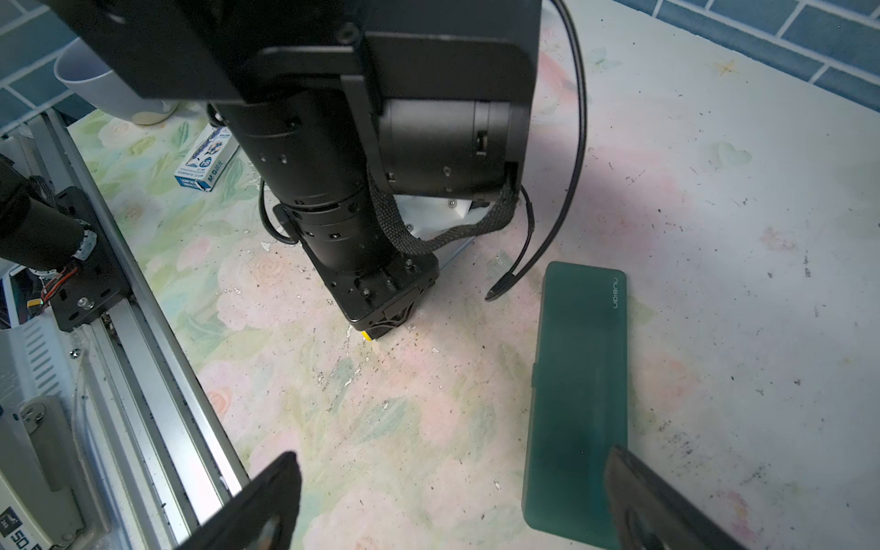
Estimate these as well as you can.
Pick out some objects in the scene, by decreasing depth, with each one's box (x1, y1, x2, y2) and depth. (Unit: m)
blue and white box: [174, 125, 238, 192], 0.403 m
green pencil case: [522, 262, 627, 549], 0.234 m

